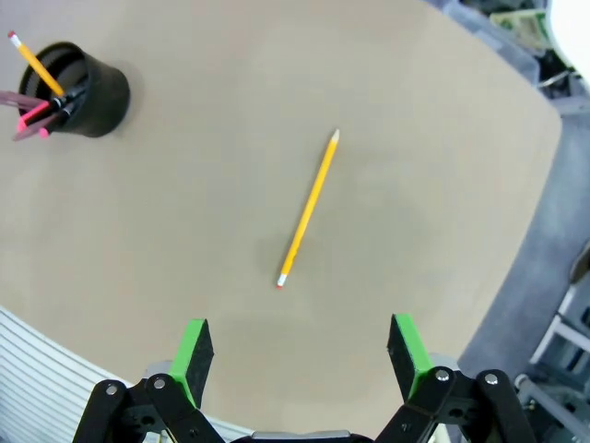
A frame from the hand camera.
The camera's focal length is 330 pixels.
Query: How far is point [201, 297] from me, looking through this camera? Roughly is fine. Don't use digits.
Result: Thirty-six centimetres.
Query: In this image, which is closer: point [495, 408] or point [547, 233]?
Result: Point [495, 408].
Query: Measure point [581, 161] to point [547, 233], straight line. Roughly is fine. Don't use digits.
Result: Fifty-one centimetres.
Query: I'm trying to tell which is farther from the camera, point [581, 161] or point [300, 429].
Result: Point [581, 161].
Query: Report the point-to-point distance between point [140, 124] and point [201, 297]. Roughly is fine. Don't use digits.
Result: Twenty centimetres.
